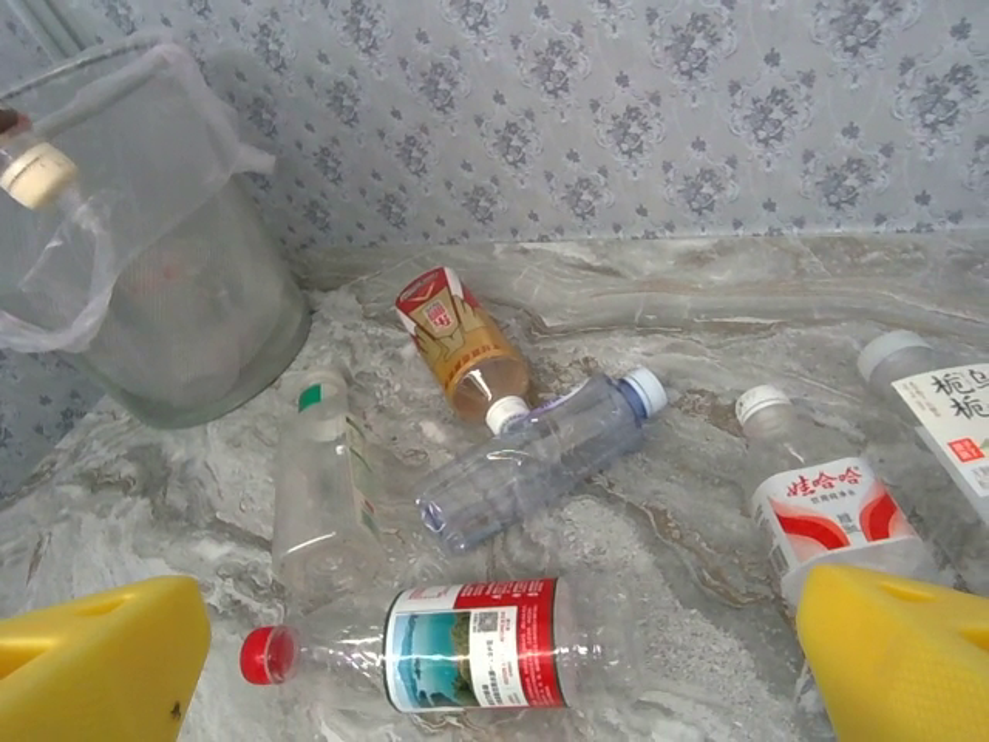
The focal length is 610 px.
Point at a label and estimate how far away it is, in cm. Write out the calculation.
Position in the image: (465, 645)
Edge pixels: (385, 652), (553, 642)
Size in pixels = sqrt((553 - 385)^2 + (652 - 642)^2) = 168 px
Real size: about 8.8 cm
Depth = focal length * real size / size in pixels = 610 * 8.8 / 168 = 32.0 cm
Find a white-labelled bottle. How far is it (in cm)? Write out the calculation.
Position in the image: (822, 506)
Edge pixels: (755, 518), (871, 472)
Size in pixels = sqrt((871 - 755)^2 + (518 - 472)^2) = 125 px
Real size: about 6.1 cm
Depth = focal length * real size / size in pixels = 610 * 6.1 / 125 = 29.8 cm
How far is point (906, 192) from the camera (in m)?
0.492
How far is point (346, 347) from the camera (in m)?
0.605
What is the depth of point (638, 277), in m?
0.549
